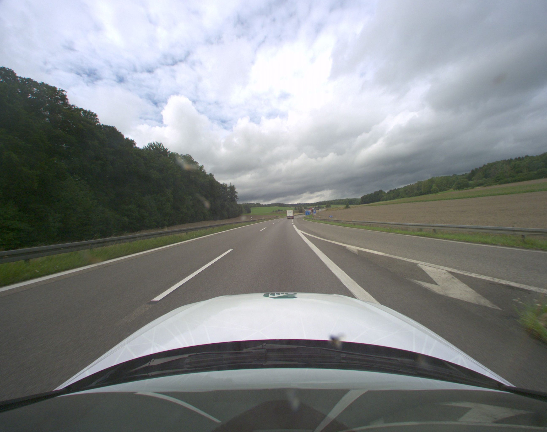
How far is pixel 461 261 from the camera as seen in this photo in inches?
245

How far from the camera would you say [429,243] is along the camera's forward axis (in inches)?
396

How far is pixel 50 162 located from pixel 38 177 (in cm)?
327

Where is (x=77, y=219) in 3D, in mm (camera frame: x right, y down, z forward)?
(-41924, 953, 42960)

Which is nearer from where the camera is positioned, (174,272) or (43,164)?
(174,272)

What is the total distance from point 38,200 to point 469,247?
193 feet

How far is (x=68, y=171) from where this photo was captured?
44960 mm

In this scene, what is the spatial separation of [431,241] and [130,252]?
14412mm

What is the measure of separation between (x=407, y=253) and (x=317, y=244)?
4.08m

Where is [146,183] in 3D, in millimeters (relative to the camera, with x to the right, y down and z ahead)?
(-42606, -9931, 66677)

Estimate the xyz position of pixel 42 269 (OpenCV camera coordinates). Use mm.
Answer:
(-6518, 1493, 5693)

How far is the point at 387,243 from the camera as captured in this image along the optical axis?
10360mm

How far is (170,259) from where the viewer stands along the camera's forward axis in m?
7.48

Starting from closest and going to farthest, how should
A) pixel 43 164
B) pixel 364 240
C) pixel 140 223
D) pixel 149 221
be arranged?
1. pixel 364 240
2. pixel 43 164
3. pixel 140 223
4. pixel 149 221

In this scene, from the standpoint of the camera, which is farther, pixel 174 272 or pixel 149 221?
pixel 149 221

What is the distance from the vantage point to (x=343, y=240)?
12152 mm

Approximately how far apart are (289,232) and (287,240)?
6.43 metres

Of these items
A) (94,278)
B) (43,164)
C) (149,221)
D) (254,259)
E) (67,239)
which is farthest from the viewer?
(149,221)

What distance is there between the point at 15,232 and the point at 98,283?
149 ft

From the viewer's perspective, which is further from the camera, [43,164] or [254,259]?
[43,164]

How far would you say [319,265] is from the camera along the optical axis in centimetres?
620

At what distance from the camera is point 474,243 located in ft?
31.3

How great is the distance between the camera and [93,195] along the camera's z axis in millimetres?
49179
